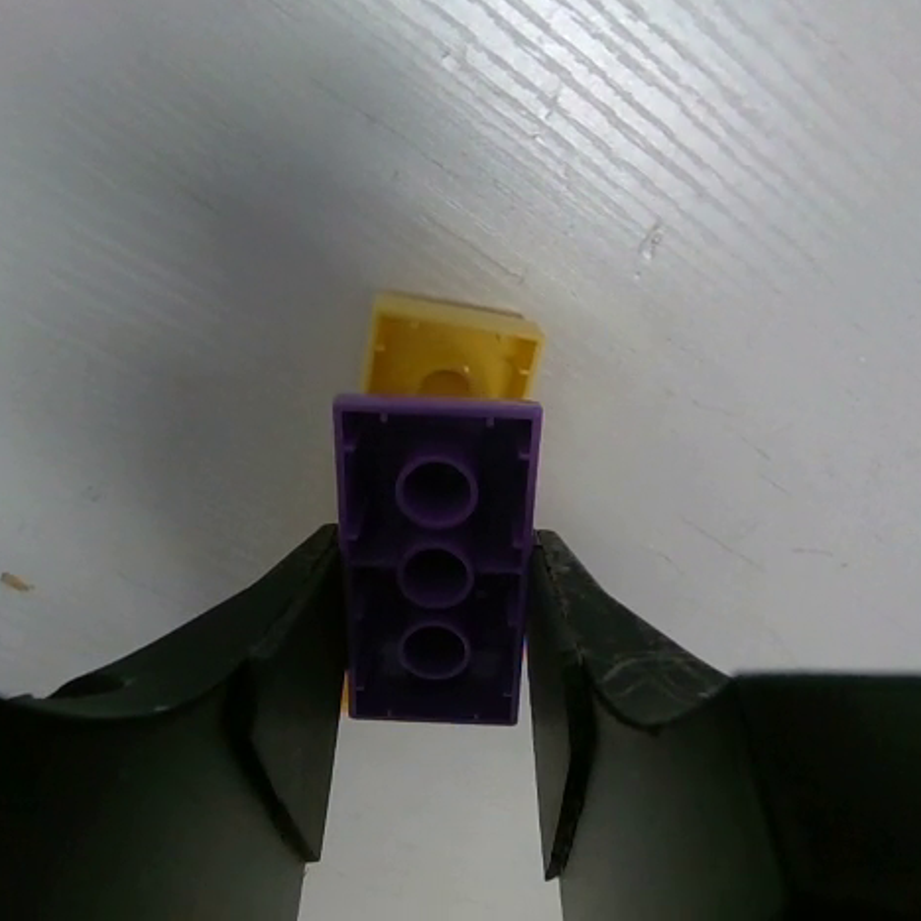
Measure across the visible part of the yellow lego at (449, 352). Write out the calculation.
True size ≈ 3.3 cm
Edges: (369, 340), (536, 366)
Apparent size = √((536 − 369)² + (366 − 340)²) = 169 px
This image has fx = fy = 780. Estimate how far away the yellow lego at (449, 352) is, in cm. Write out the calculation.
Distance from the camera = focal length × true size / apparent size = 780 × 3.3 / 169 = 15.2 cm
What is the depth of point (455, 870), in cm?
22.7
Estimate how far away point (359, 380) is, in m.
0.157
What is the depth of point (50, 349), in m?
0.149
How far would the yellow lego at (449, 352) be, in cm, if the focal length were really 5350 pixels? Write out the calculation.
Distance from the camera = focal length × true size / apparent size = 5350 × 3.3 / 169 = 104.5 cm
